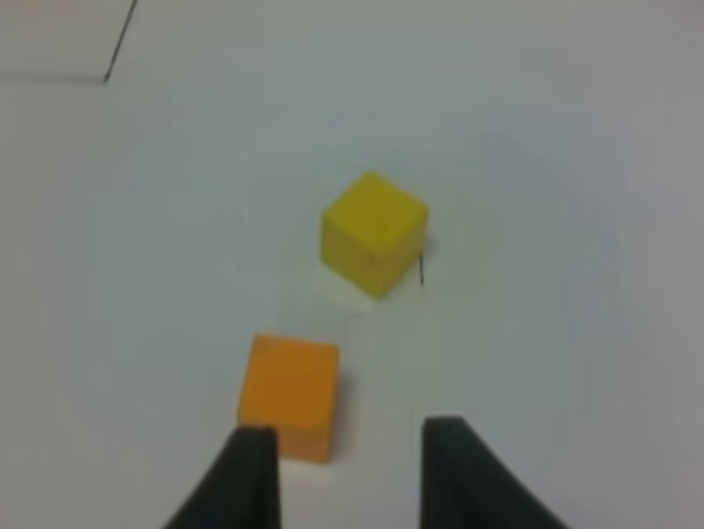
1. Determine if the end effector, advanced 42 cm along its pointing direction, would still be short of the orange cube at (287, 394). Return JSON.
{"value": false}
2. Looking at the image, how far left or right of the fingertips is the yellow cube at (372, 232), in centimetres? Round it. Return JSON. Positive means right.
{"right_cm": 4}
3. Quick check: fingertips to the yellow cube at (372, 232), along the approach axis, how far, in centimetres? Round it. Return JSON.
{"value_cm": 28}
